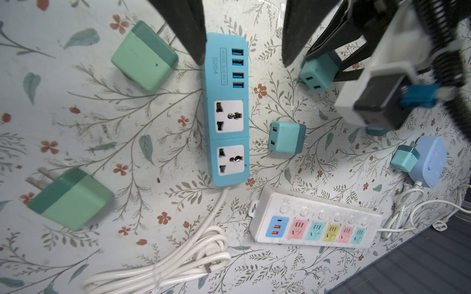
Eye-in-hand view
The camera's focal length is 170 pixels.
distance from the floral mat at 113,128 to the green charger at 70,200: 74 millimetres.
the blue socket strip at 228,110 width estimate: 51 millimetres.
